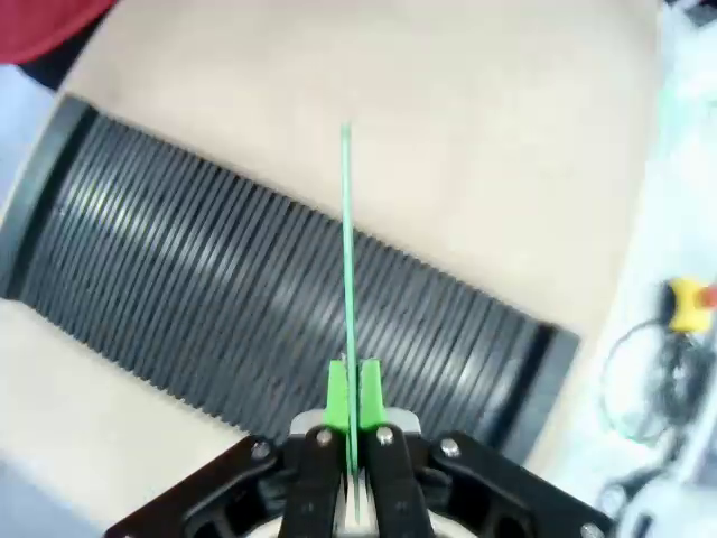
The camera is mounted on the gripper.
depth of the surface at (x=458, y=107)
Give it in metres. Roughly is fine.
0.34m.

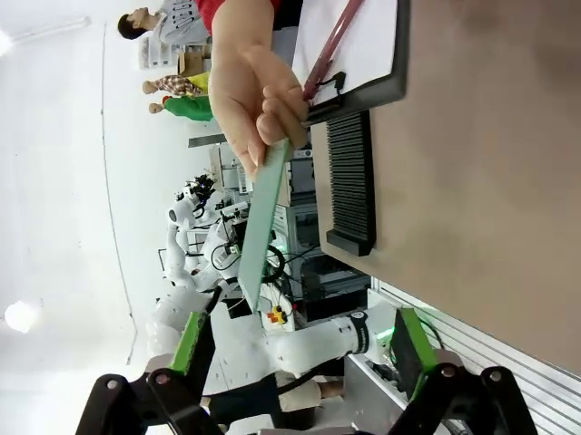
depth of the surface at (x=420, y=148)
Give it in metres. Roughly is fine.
0.56m.

